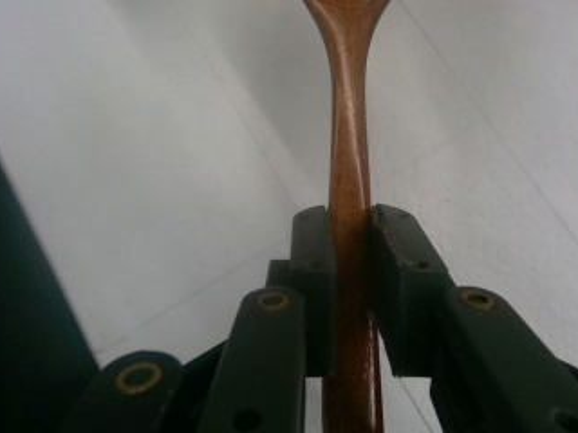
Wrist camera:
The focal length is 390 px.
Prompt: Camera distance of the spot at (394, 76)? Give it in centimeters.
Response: 17.3 centimeters.

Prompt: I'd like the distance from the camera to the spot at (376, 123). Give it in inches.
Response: 6.7 inches.

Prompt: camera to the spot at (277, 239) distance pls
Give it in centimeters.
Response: 17.1 centimeters.

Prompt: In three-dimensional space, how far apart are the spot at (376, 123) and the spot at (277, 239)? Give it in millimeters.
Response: 67 millimeters.

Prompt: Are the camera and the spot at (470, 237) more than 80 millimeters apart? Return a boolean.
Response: True

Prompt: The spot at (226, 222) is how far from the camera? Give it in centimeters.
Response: 17.5 centimeters.

